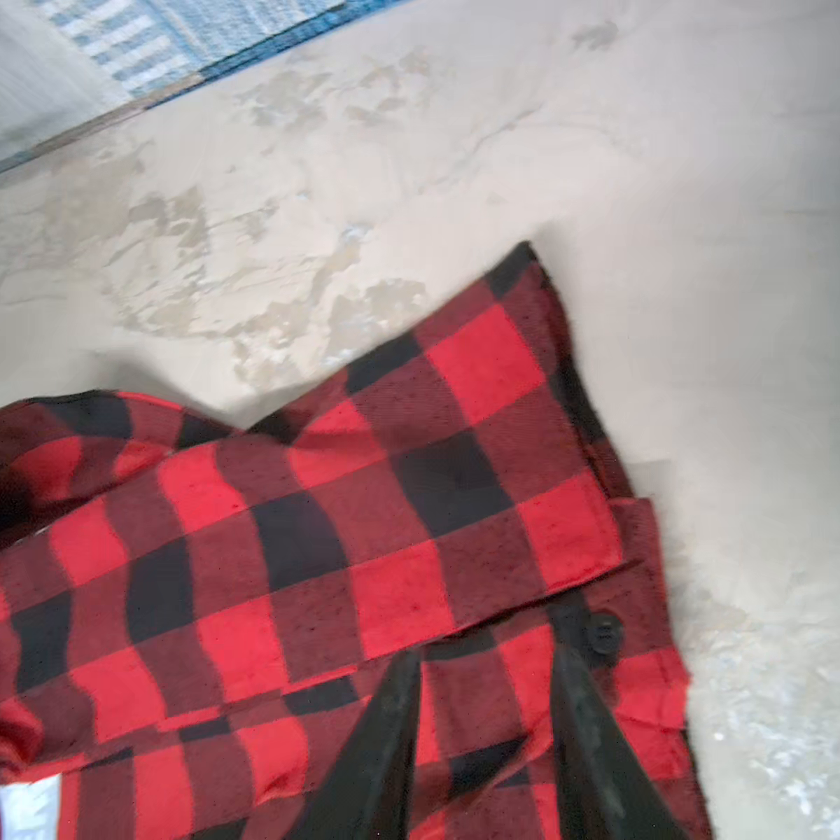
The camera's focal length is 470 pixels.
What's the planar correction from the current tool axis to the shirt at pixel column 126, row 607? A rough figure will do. Left 18cm, down 10cm.
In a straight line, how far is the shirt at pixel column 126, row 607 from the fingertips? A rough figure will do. Approx. 23cm.
